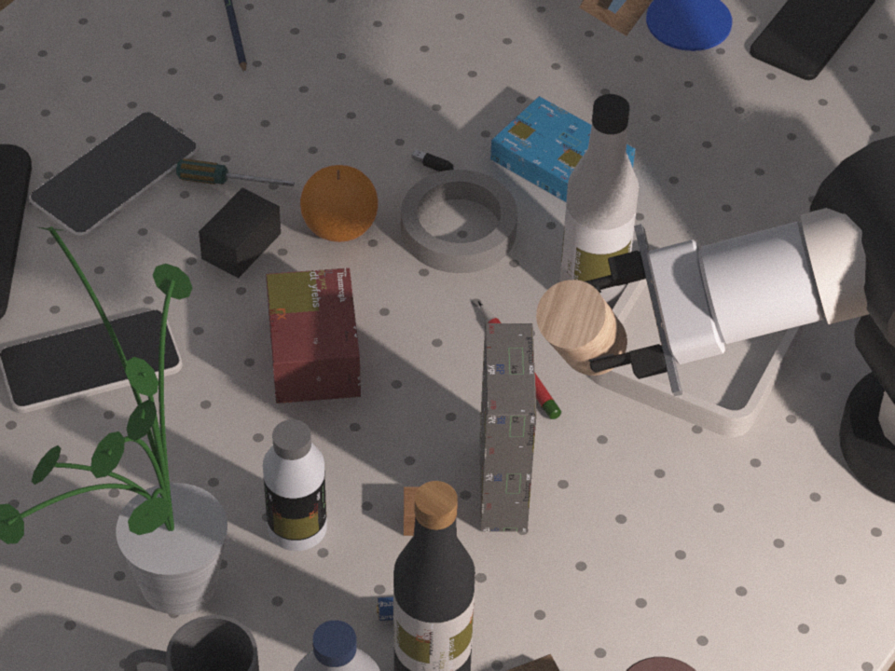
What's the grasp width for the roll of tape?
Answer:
About 10 centimetres
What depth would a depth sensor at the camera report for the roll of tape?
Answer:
About 200 centimetres
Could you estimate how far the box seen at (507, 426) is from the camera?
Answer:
About 172 centimetres
